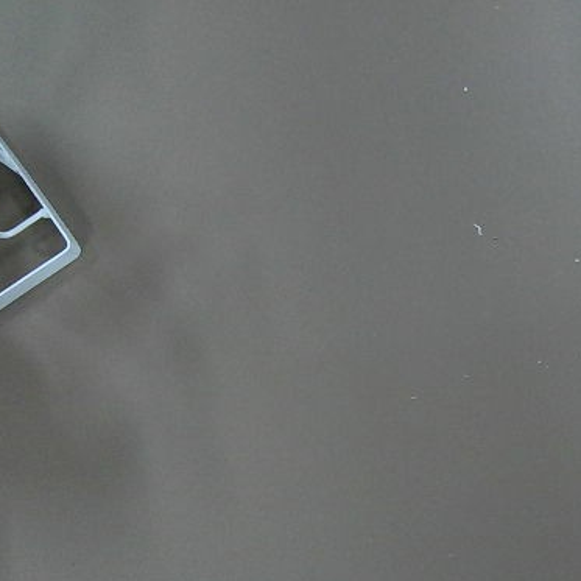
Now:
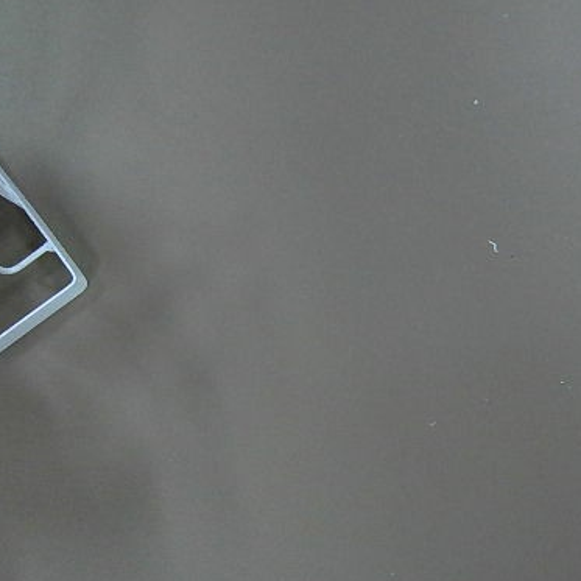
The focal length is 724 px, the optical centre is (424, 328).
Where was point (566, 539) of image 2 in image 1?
[537, 511]
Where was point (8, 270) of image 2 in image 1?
[4, 234]
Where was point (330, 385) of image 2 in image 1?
[316, 357]
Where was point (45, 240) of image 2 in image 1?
[41, 206]
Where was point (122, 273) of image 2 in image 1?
[115, 241]
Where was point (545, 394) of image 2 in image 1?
[523, 372]
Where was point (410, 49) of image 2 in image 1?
[403, 35]
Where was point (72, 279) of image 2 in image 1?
[66, 246]
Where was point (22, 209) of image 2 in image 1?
[19, 175]
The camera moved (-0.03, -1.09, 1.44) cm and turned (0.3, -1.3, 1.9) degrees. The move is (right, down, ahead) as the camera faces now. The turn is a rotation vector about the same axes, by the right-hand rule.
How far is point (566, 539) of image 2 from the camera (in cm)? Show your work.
In image 1: (537, 511)
Lens distortion: small
With the camera's turn undone = (537, 511) rotated by (-0.3, 1.3, -1.9) degrees = (560, 512)
Parallax in y = 512 - 539 = -27 px
Pixels from centre = 512 - 328 = 184 px
Depth = (focal length * move down - pixels from centre * move ahead) / parallax = (724 * (-1.09) - 184 * 1.44) / (-27) = (-789.16 - 264.96) / (-27) = -1054.12 / (-27) = 39.0 cm
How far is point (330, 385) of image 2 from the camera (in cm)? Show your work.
In image 1: (316, 357)
Lens distortion: small
With the camera's turn undone = (316, 357) rotated by (-0.3, 1.3, -1.9) degrees = (334, 364)
Parallax in y = 364 - 385 = -21 px
Pixels from centre = 364 - 328 = 36 px
Depth = (focal length * move down - pixels from centre * move ahead) / parallax = (724 * (-1.09) - 36 * 1.44) / (-21) = (-789.16 - 51.84) / (-21) = -841 / (-21) = 40.0 cm
